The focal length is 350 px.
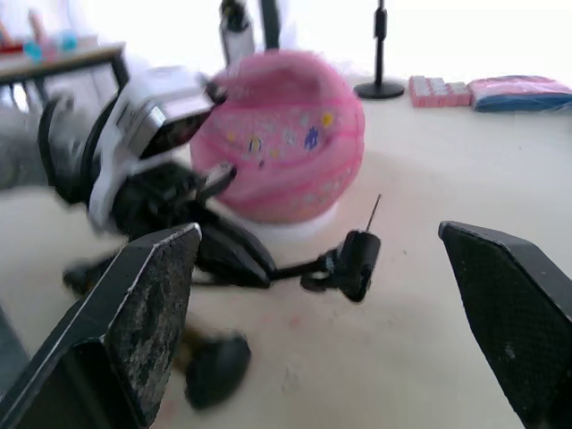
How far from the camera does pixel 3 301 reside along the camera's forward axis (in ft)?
1.064

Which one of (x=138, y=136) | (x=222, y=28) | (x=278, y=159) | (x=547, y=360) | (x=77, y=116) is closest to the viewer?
(x=547, y=360)

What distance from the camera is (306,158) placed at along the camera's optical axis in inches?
11.83

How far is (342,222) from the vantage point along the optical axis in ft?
1.173

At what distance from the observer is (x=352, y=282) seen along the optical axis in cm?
17.1

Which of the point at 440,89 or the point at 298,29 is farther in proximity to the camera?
the point at 298,29

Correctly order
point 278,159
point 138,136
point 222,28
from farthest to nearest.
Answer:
point 222,28 → point 278,159 → point 138,136

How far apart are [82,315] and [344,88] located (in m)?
0.285

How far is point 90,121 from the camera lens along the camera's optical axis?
0.235m

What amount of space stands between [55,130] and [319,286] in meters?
0.201

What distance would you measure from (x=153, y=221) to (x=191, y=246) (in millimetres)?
125

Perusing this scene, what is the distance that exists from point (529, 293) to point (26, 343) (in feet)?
1.131

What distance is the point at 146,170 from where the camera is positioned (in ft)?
0.695

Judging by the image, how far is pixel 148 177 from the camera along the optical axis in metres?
0.209

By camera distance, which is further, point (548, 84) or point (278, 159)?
point (548, 84)

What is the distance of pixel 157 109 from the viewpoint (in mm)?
179

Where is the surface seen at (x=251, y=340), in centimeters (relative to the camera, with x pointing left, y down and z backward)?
(2.4, 9.2, -24.9)

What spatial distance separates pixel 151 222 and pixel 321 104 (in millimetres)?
175

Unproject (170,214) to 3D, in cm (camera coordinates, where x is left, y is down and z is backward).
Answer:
(6.9, 0.2, -20.9)

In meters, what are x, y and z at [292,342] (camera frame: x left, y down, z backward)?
(-0.005, 0.092, -0.243)

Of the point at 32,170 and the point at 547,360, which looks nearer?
the point at 547,360

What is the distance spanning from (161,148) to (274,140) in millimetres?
161

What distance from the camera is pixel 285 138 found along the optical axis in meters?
0.339
